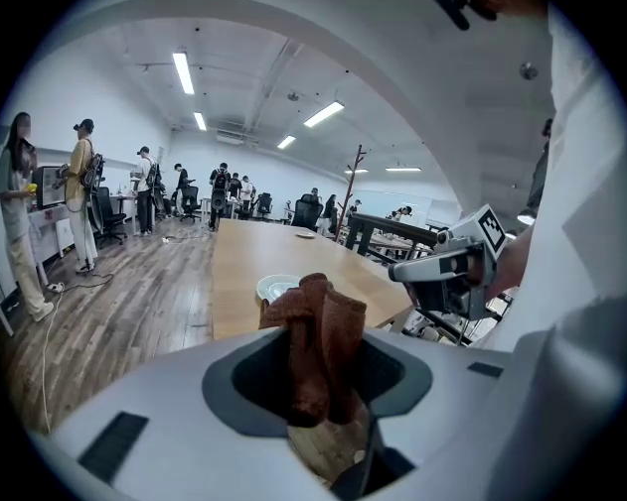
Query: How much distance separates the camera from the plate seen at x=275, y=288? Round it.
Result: 0.4 m
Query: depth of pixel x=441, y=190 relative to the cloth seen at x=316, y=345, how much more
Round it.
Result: 3.4 m
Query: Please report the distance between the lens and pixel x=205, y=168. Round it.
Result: 3.8 m
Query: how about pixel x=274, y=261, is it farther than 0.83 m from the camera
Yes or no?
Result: no
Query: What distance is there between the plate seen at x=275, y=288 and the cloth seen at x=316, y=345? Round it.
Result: 0.3 m
